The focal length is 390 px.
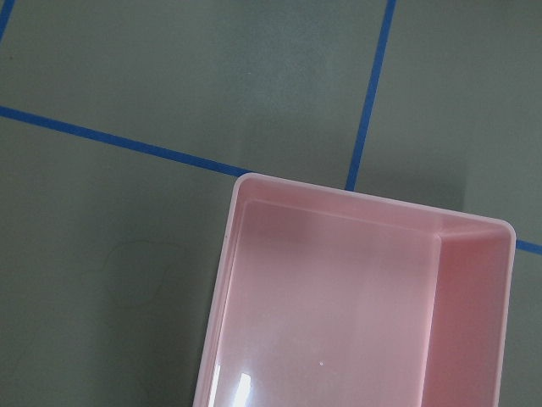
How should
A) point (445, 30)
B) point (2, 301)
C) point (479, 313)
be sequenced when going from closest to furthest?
point (479, 313) → point (2, 301) → point (445, 30)

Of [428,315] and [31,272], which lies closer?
[31,272]

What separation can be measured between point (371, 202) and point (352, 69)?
0.19 m

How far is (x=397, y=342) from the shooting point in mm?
419

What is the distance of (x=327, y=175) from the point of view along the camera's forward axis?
43.0 centimetres

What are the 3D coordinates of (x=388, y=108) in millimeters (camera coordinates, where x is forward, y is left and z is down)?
(444, -132, -106)

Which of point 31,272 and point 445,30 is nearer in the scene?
point 31,272

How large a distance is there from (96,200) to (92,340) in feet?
0.46

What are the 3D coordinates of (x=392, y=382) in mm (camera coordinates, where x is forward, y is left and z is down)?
(414, -128, 191)

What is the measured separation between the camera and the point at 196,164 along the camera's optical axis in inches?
16.42

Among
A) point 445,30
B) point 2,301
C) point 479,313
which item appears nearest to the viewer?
point 479,313

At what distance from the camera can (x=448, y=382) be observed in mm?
383

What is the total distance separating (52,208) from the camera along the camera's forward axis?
0.40 metres

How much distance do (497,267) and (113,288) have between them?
0.37 m

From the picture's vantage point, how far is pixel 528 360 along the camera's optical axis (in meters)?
0.43

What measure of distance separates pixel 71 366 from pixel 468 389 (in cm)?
38.0

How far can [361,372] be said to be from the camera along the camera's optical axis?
0.41 m

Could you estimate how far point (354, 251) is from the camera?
0.42 metres

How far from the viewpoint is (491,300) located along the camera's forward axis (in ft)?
1.14

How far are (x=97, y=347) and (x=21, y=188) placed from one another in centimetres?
17.9

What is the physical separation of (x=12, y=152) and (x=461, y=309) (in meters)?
0.48

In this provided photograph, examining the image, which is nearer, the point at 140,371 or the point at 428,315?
the point at 140,371

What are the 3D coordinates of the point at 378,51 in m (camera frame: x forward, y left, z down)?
(0.448, -0.122, -0.173)
